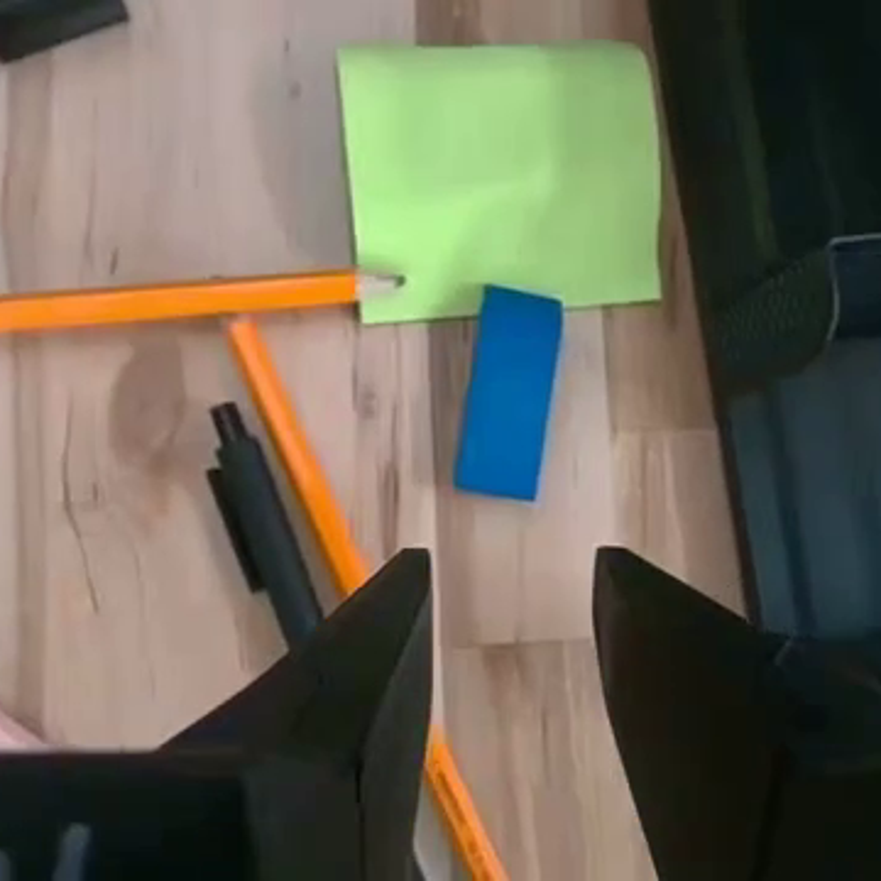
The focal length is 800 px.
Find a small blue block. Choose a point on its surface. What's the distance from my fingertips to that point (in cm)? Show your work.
Where the fingertips would meet: at (525, 580), depth ≈ 10.9 cm
Small blue block: at (505, 390), depth ≈ 18.7 cm
Forward = object depth - fingertip depth = 18.7 - 10.9 = 7.8 cm
Right of the fingertips ≈ 0.3 cm
Down from the fingertips ≈ -3.1 cm
Distance = √(forward² + right² + down²) = √(7.8² + 0.3² + (-3.1)²) = 8.4 cm
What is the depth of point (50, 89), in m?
0.19
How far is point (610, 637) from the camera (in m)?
0.09
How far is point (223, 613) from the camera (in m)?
0.18
